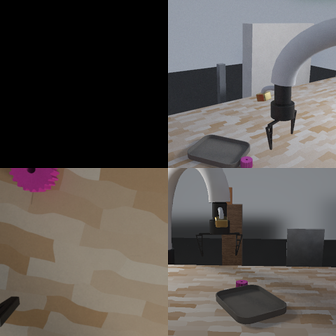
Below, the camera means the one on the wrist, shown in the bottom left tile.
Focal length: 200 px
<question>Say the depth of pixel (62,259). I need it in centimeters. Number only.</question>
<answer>21.4</answer>
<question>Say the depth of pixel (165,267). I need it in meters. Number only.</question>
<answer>0.207</answer>
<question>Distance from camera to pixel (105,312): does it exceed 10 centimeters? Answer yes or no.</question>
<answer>yes</answer>
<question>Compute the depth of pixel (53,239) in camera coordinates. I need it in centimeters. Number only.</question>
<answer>20.9</answer>
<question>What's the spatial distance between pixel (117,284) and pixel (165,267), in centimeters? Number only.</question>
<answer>5.5</answer>
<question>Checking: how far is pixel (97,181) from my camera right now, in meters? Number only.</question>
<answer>0.189</answer>
